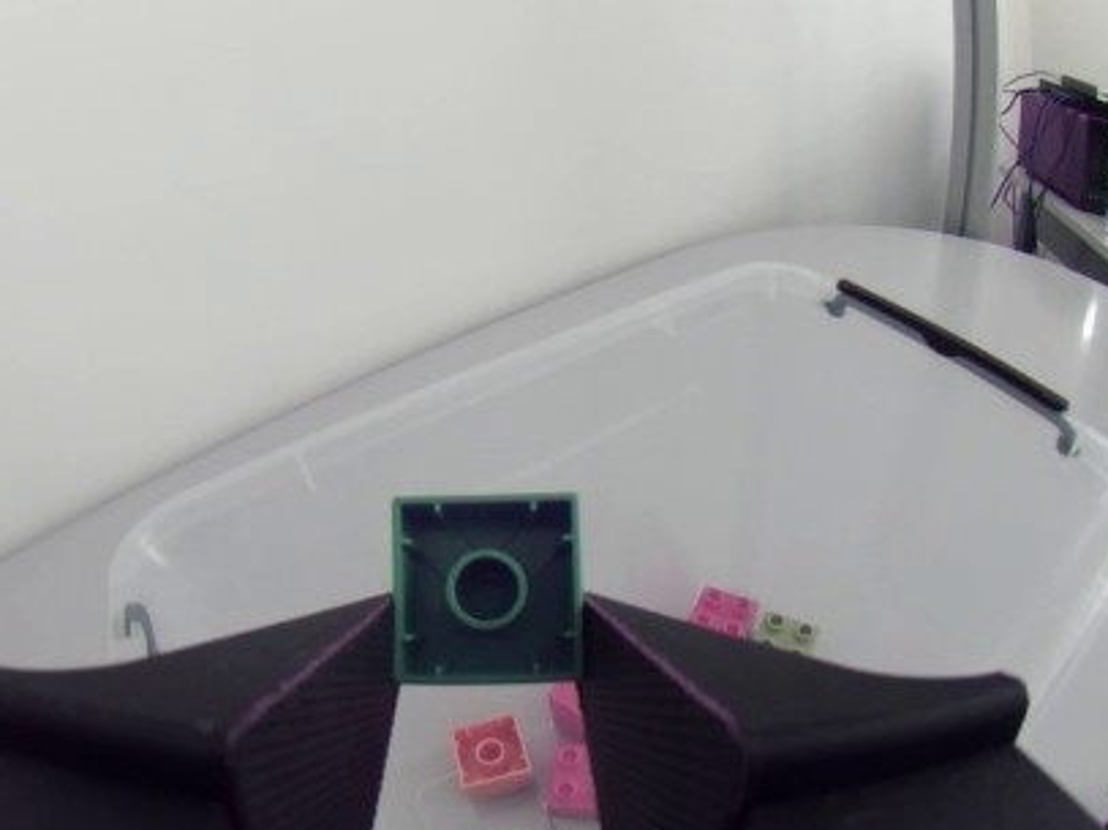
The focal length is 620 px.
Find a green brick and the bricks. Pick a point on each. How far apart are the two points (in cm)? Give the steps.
Green brick: at (488, 578), depth: about 10.3 cm
Bricks: at (494, 755), depth: about 25.3 cm
Difference in the image plane: about 11.7 cm
Depth difference = 25.3 - 10.3 = 15.0 cm
Total distance = sqrt(difference in the image plane^2 + depth difference^2) = sqrt(11.7^2 + 15.0^2) = 19.0 cm
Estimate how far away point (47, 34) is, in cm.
29.3
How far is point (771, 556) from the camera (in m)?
0.291
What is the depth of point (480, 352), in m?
0.575
